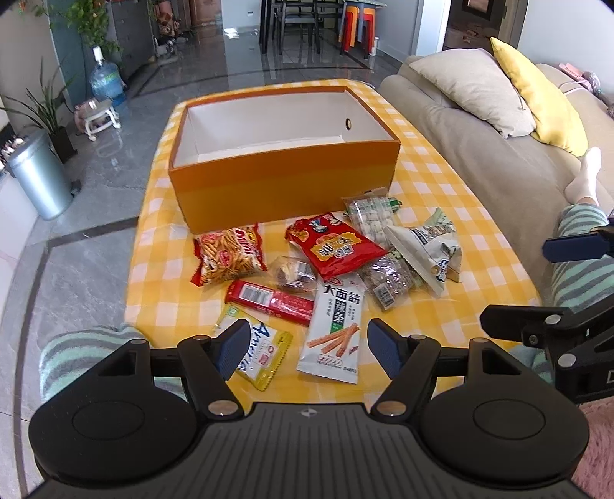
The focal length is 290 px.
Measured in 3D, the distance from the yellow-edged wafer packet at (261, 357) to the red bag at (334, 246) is 148 mm.
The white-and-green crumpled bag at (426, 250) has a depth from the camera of 305 mm.
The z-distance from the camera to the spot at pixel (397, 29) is 1922 mm.
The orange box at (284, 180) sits 344 mm from the camera.
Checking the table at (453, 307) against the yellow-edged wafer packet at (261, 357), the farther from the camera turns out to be the table.
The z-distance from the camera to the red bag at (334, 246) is 329 mm.
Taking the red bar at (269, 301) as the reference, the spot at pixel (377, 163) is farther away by 51 mm.
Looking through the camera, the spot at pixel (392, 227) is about 326 mm away.
